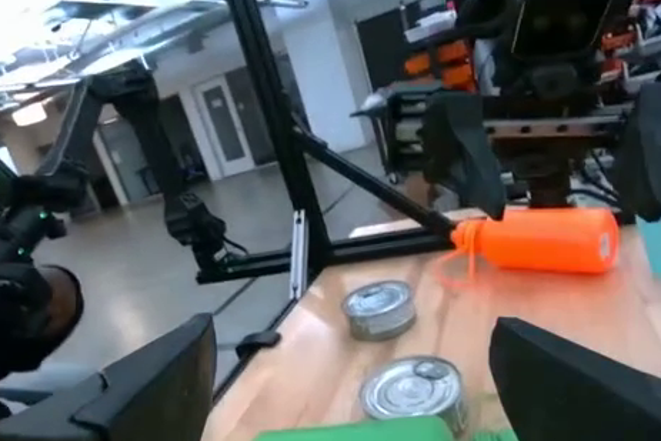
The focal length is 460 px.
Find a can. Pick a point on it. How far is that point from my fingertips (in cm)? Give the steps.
Where the fingertips would meet: at (350, 331), depth: about 10.9 cm
Can: at (413, 388), depth: about 37.5 cm
Forward = object depth - fingertip depth = 37.5 - 10.9 = 26.6 cm
Right of the fingertips: about 7.7 cm
Down from the fingertips: about 9.2 cm
Straight-line distance = sqrt(forward^2 + right^2 + down^2) = sqrt(26.6^2 + 7.7^2 + 9.2^2) = 29.2 cm
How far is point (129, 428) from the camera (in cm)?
6.5
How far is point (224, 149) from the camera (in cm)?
546.7
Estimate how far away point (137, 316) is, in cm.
343.0
